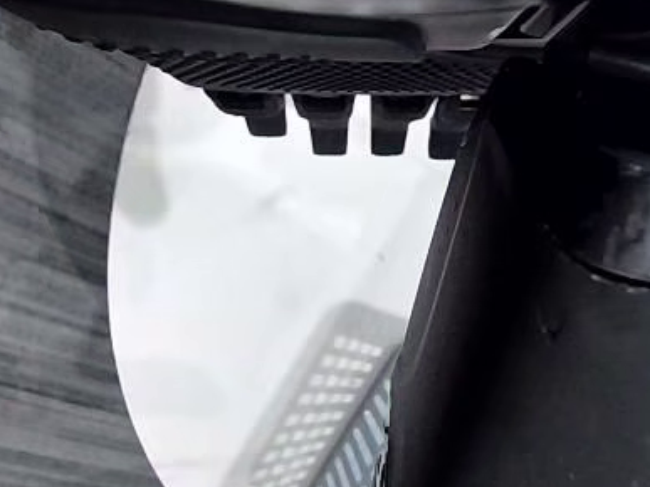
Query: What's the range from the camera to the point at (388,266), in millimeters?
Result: The camera is 320 mm from the point at (388,266).
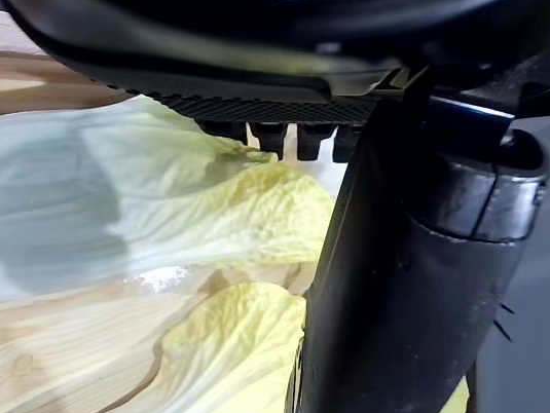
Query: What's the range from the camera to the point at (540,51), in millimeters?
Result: The camera is 43 mm from the point at (540,51).
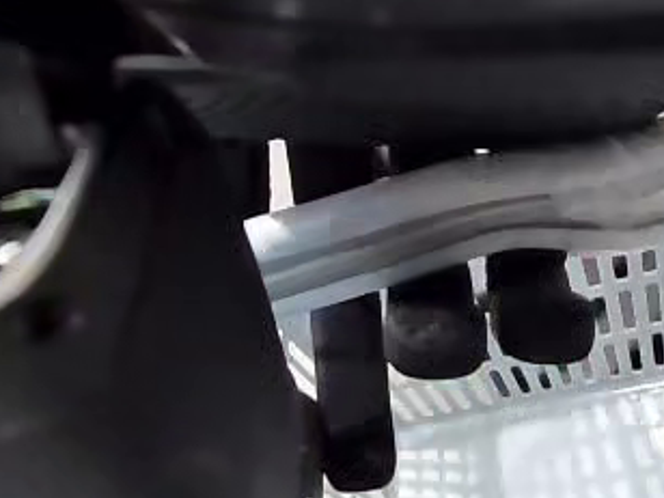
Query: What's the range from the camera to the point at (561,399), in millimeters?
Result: The camera is 362 mm from the point at (561,399).
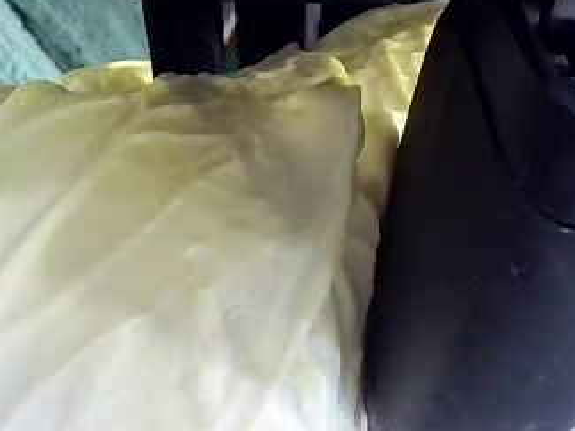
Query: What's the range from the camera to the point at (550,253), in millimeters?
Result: The camera is 50 mm from the point at (550,253).
